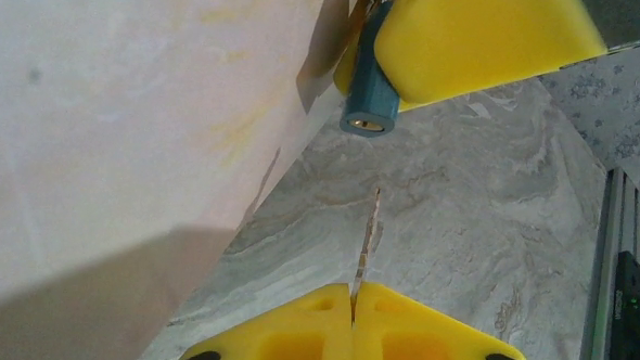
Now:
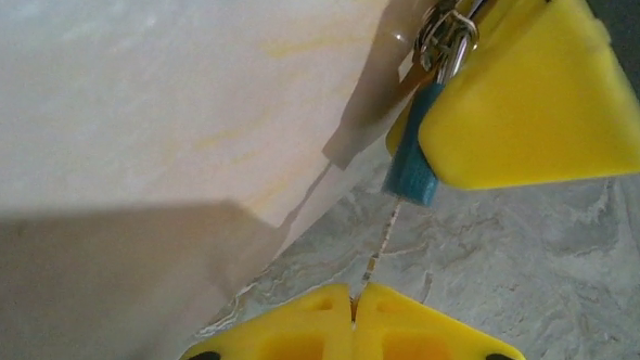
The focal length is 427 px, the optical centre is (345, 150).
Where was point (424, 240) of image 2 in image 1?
[373, 192]
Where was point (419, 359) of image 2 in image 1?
on the gripper
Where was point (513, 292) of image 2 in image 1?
[462, 235]
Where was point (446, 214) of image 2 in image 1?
[393, 168]
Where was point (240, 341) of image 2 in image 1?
on the gripper
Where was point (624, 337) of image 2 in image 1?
[566, 271]
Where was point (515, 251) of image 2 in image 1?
[461, 199]
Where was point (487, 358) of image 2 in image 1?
on the gripper
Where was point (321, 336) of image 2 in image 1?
on the gripper
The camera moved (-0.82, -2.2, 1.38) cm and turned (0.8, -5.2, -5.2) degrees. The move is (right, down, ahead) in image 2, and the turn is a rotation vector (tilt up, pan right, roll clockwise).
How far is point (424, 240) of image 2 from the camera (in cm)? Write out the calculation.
In image 1: (373, 192)
Lens distortion: small
Without the rotation = (373, 192) rotated by (-0.8, 5.2, 5.2) degrees = (408, 203)
Disparity in y = 203 - 240 = -37 px
Pixels from centre = 203 - 150 = 53 px
Depth = (focal length * move down - pixels from centre * move ahead) / disparity = (427 * (-2.2) - 53 * 1.38) / (-37) = (-939.4 - 73.14) / (-37) = -1012.54 / (-37) = 27.4 cm
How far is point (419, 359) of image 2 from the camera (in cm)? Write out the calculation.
In image 1: it moves with the camera, so can't triangulate
Depth by eye ≈ 7.3 cm
